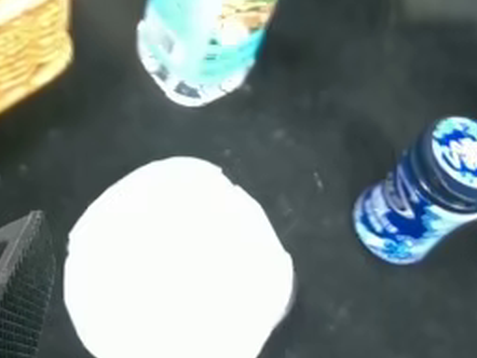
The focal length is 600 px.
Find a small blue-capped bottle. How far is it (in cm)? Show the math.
Pixel: (449, 181)
Opposite edges: (401, 159), (463, 224)
Span in the image = sqrt((463 - 401)**2 + (224 - 159)**2) = 90 px
Physical span ~ 4.3 cm
Distance = focal length * physical span / span in the image = 600 * 4.3 / 90 = 28.7 cm
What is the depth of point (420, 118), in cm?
38.9
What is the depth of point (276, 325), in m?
0.302
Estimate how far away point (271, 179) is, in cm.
33.8
